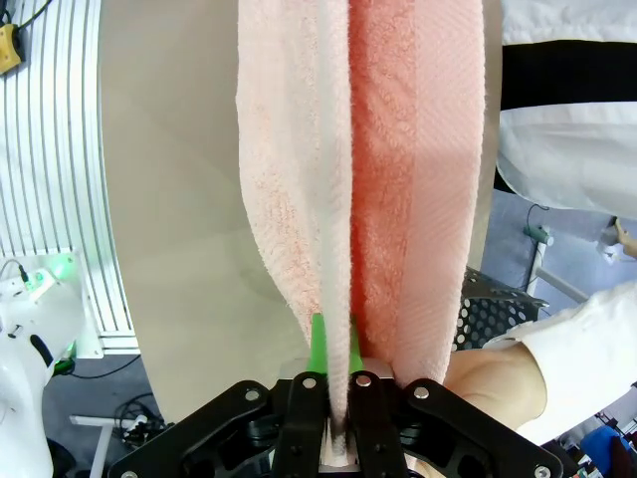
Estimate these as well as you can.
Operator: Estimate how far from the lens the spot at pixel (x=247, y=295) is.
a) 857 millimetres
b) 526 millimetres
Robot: b
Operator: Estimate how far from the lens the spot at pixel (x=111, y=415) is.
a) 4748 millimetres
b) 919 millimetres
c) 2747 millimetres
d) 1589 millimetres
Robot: d
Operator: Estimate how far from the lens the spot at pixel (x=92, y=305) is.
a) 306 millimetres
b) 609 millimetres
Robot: b
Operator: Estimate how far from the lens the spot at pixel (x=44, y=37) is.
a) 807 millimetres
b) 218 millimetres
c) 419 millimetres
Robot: c
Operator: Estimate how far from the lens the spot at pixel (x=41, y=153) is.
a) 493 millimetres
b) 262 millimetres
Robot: a
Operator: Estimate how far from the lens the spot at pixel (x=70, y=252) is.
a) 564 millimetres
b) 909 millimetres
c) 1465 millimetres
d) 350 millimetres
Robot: a
